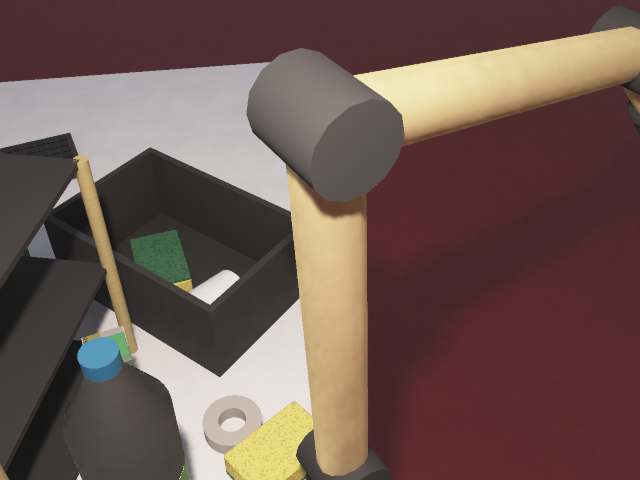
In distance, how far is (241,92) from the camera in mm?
1416

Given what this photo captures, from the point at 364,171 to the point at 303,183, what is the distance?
0.128ft

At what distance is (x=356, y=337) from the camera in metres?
0.53

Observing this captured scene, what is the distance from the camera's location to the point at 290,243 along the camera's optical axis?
2.966 ft

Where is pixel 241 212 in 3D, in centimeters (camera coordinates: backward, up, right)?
(-99.7, 3.9, -11.1)

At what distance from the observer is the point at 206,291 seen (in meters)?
0.91

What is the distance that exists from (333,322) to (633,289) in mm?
1743

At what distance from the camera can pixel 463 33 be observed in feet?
10.58

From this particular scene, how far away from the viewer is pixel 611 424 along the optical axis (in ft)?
5.48

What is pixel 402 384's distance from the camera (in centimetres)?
175.5

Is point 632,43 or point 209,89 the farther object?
point 209,89

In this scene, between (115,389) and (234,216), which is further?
(234,216)

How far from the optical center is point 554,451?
1.62m

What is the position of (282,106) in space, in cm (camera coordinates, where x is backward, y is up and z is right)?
(-39.5, 7.5, -2.1)

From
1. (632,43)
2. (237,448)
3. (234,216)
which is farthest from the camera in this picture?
(234,216)

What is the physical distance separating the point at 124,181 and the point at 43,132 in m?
0.38

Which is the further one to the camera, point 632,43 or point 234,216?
point 234,216

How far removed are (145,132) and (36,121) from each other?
0.22m

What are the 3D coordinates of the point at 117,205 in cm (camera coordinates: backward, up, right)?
(-103.6, 5.1, -29.8)

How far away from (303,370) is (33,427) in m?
0.33

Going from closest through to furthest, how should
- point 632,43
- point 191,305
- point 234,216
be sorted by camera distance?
point 632,43 < point 191,305 < point 234,216

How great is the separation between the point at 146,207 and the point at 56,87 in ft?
1.65

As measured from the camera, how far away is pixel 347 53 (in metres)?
3.07
